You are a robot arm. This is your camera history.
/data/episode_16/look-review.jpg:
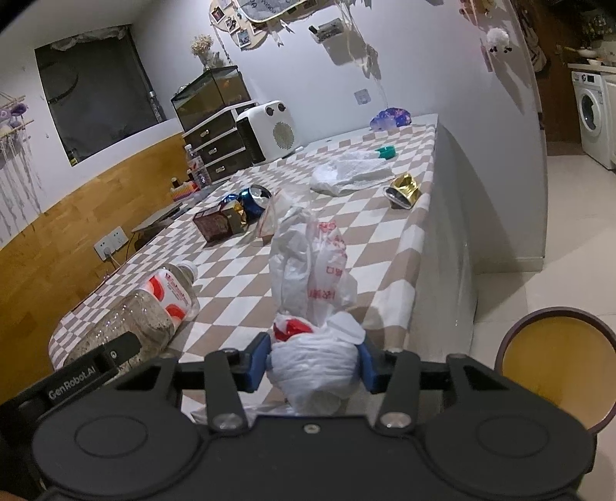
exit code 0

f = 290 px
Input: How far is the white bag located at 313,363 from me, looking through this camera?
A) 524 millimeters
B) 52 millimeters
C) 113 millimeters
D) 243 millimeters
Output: C) 113 millimeters
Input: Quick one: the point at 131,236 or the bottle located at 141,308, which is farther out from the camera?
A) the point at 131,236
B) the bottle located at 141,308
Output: A) the point at 131,236
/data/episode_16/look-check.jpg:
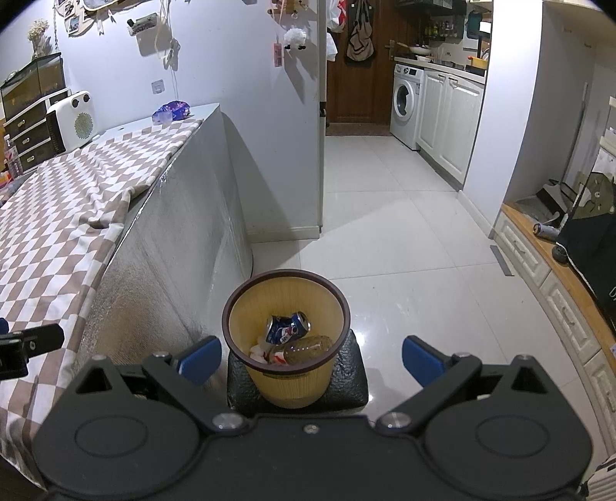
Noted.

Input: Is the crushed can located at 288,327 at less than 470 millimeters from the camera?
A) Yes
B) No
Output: B) No
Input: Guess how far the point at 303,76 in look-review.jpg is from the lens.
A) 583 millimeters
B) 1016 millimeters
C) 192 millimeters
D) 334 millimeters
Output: B) 1016 millimeters
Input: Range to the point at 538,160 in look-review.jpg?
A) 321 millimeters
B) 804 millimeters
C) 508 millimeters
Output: B) 804 millimeters
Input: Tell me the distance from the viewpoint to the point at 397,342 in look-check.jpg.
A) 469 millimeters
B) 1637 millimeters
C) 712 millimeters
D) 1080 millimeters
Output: D) 1080 millimeters
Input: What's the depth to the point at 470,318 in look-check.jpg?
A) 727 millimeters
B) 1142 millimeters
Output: B) 1142 millimeters
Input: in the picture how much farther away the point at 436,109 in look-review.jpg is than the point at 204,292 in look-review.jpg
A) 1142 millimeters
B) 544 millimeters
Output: B) 544 millimeters
